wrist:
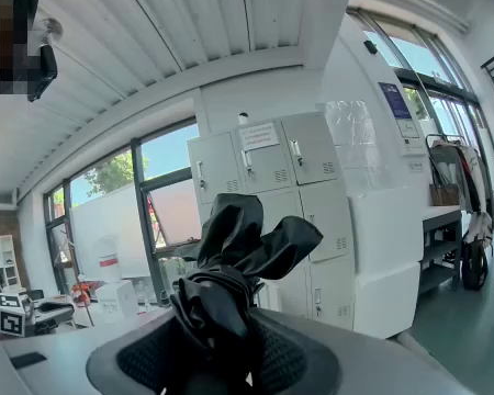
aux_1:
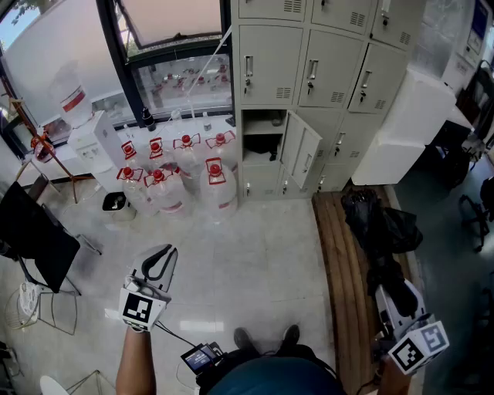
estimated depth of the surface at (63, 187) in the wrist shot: 1.93 metres.
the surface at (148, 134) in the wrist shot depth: 1.98 metres.
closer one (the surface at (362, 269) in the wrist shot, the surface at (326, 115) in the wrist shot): The surface at (362, 269) in the wrist shot.
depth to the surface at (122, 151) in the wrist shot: 1.99 metres.
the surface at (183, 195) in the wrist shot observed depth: 1.92 metres.
